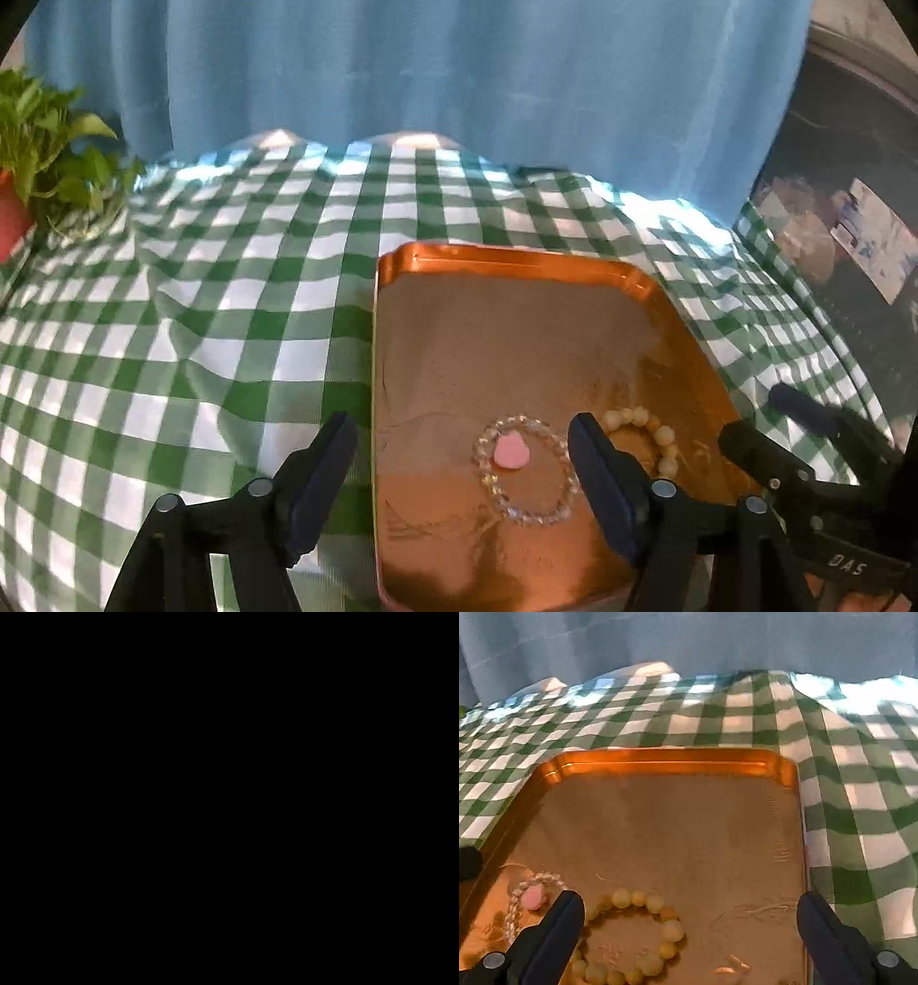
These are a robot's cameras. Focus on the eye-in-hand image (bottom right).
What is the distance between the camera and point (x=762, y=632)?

Roughly 34.8 centimetres from the viewpoint.

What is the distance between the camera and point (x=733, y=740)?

Roughly 31.5 centimetres from the viewpoint.

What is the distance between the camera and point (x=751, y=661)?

Roughly 38.2 centimetres from the viewpoint.

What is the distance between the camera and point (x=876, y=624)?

Roughly 28.8 centimetres from the viewpoint.

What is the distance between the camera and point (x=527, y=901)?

Roughly 19.4 centimetres from the viewpoint.

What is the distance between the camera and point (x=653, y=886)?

Roughly 19.9 centimetres from the viewpoint.

